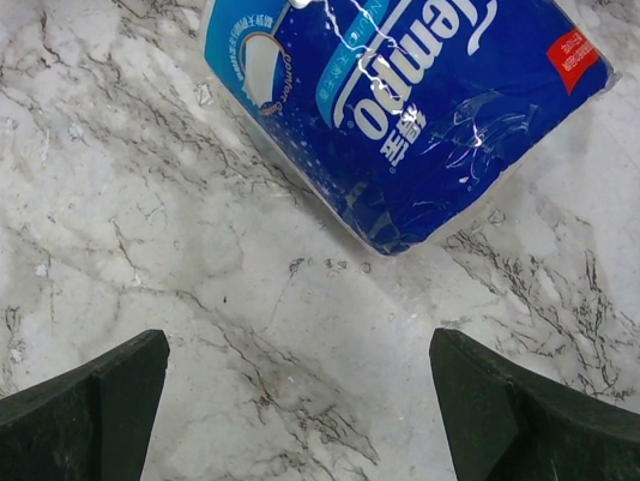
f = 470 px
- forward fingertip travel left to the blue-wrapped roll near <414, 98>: 5.1 centimetres.
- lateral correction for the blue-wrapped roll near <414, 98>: Right.
